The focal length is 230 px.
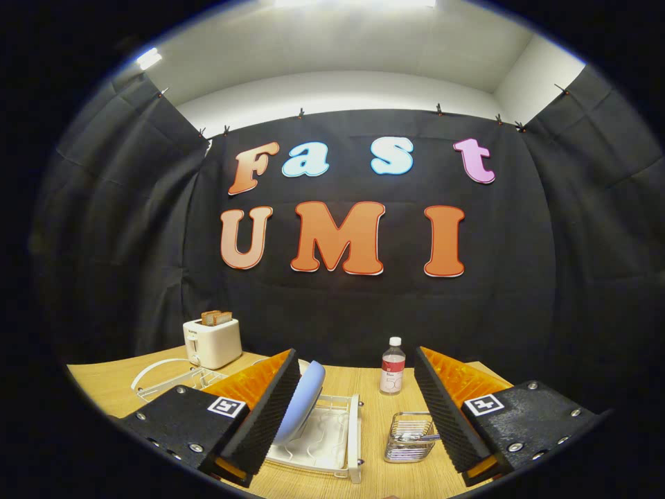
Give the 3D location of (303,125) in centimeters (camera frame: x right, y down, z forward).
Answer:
(-16.1, -71.2, 97.1)

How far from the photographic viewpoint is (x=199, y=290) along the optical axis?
92.1 cm

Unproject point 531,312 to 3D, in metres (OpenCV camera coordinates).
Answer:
(0.752, 0.270, 0.582)

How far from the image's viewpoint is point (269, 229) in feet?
2.923

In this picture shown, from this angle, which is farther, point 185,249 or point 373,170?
point 185,249

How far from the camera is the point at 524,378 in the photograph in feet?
1.712

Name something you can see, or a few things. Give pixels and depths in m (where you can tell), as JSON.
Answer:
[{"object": "white dish rack", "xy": [329, 440]}, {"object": "bottle", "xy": [393, 366], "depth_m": 0.438}, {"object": "white toaster", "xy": [212, 341], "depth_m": 0.528}, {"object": "spoon", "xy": [423, 438]}]

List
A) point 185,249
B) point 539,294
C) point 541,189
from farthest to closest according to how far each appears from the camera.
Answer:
point 185,249 > point 541,189 > point 539,294

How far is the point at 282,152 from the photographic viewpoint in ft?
3.142

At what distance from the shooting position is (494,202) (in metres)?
0.702

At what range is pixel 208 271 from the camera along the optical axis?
929 millimetres

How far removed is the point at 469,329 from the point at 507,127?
1156mm

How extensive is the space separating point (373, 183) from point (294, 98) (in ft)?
3.063

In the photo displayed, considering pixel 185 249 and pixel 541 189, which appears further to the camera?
pixel 185 249

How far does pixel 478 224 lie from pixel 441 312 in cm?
39.7

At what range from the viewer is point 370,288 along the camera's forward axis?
2.485 feet

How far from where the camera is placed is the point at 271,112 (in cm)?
109.3

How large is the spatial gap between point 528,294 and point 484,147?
749mm
